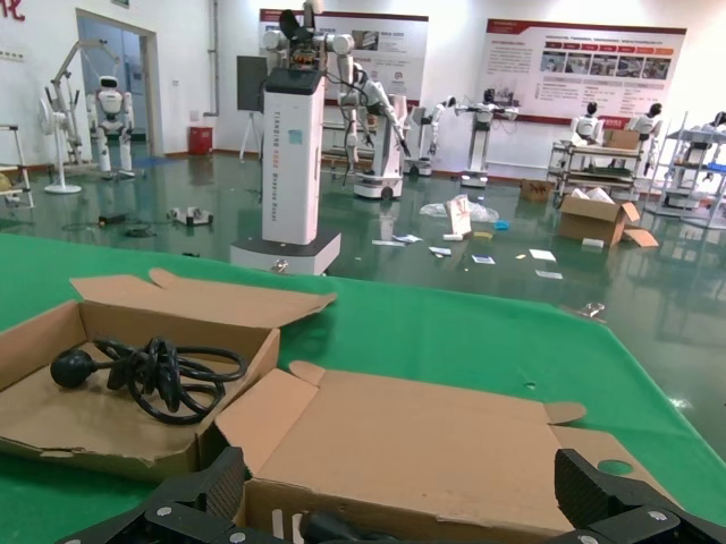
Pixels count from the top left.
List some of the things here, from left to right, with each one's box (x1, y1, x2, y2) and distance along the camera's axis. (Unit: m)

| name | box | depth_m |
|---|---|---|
| open cardboard box | [0, 270, 335, 481] | 0.391 |
| metal cart | [0, 125, 34, 209] | 4.155 |
| white standing fan | [39, 100, 82, 194] | 4.752 |
| coiled black cable | [50, 337, 247, 425] | 0.453 |
| black rounded object | [50, 348, 96, 389] | 0.429 |
| white humanoid robot | [87, 76, 135, 178] | 5.344 |
| red box | [188, 127, 213, 155] | 6.814 |
| open cardboard box | [216, 362, 659, 544] | 0.338 |
| white humanoid robot | [230, 0, 357, 274] | 2.514 |
| wall poster | [259, 9, 429, 104] | 6.610 |
| white humanoid robot | [344, 63, 411, 199] | 5.738 |
| white humanoid robot | [404, 96, 457, 177] | 6.814 |
| clear plastic bag | [420, 202, 499, 223] | 4.880 |
| white humanoid robot | [455, 88, 518, 188] | 6.765 |
| wall poster | [482, 19, 686, 128] | 6.349 |
| metal cart | [548, 141, 642, 202] | 5.966 |
| open cardboard box | [558, 196, 658, 247] | 4.514 |
| white humanoid robot | [571, 102, 603, 170] | 5.775 |
| white humanoid robot | [626, 103, 662, 176] | 5.484 |
| metal cart | [644, 114, 726, 230] | 5.602 |

